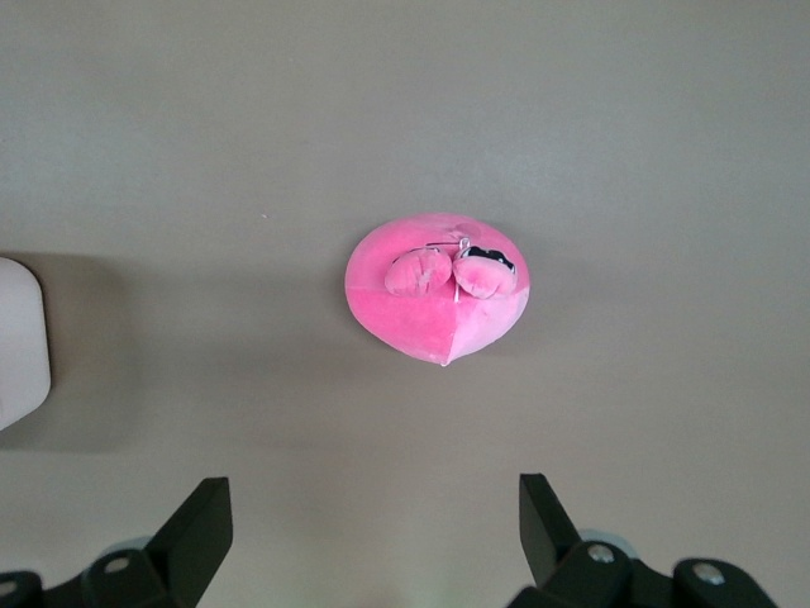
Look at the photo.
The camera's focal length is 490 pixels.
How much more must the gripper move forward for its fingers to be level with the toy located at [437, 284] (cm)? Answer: Approx. 24.8 centimeters.
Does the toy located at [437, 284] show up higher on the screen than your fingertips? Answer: Yes.
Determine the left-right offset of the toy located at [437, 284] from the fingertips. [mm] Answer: My estimate is 37 millimeters right.
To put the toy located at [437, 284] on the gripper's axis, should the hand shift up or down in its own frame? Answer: It's up.
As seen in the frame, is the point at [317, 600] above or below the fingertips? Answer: In the frame, the point at [317, 600] is below the fingertips.
